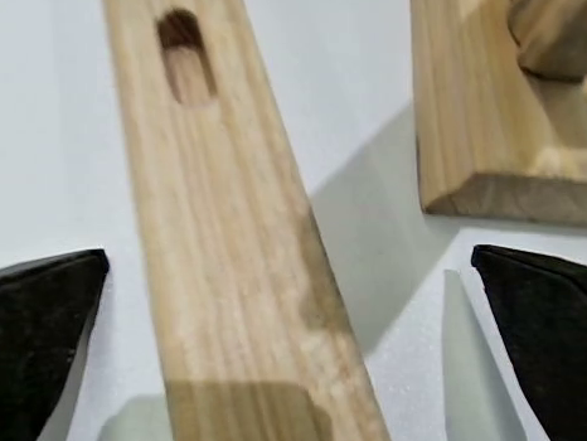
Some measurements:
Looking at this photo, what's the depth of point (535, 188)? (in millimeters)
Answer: Estimated at 97mm.
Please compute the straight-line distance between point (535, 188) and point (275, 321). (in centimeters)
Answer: About 7.5cm apart.
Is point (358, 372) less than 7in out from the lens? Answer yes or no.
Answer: Yes
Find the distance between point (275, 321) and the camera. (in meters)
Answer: Somewhere near 0.081m.
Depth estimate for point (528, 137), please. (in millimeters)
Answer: Close to 94mm.
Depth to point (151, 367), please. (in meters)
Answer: Maybe 0.091m.
